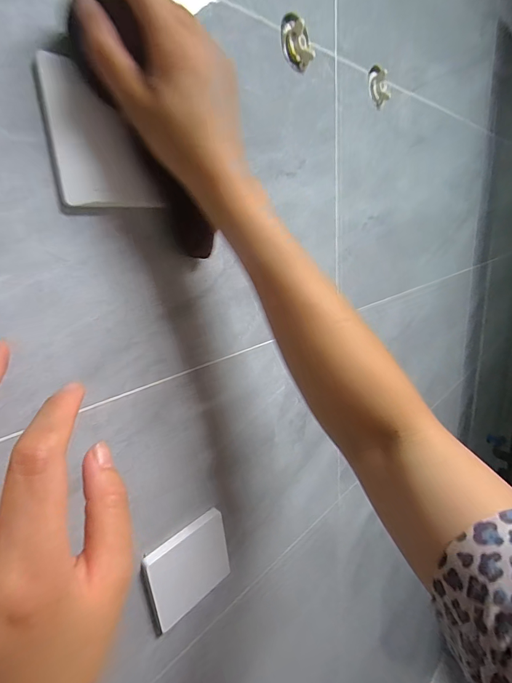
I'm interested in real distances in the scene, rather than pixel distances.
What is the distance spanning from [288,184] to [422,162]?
0.347 metres

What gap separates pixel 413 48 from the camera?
514mm

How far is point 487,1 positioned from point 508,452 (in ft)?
3.211

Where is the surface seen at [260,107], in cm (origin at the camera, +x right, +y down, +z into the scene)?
(0.4, -22.1, 33.3)

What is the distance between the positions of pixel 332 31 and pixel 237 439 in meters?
0.457

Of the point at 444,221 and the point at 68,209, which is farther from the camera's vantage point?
the point at 444,221

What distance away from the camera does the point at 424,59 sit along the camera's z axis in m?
0.541

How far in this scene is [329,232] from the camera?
17.46 inches

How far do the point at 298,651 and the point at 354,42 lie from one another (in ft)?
2.885

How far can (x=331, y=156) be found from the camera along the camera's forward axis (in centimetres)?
41.8

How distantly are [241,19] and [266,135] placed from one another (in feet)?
0.287

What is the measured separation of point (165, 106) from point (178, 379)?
205mm

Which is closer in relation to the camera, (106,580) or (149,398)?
(106,580)

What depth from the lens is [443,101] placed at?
60.7 cm

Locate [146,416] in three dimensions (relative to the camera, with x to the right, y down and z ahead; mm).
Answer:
(-94, 65, 305)

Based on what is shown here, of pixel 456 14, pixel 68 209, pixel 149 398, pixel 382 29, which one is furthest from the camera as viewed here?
pixel 456 14

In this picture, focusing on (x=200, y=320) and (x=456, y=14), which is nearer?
(x=200, y=320)

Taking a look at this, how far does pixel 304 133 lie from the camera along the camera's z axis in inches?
14.94

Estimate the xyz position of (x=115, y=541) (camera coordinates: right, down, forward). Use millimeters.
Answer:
(-62, 88, 155)

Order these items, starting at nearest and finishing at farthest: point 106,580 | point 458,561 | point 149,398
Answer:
1. point 106,580
2. point 458,561
3. point 149,398

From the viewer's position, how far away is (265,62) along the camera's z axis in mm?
328

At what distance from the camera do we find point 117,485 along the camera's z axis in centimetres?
16.8

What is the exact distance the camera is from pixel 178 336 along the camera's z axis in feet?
1.023
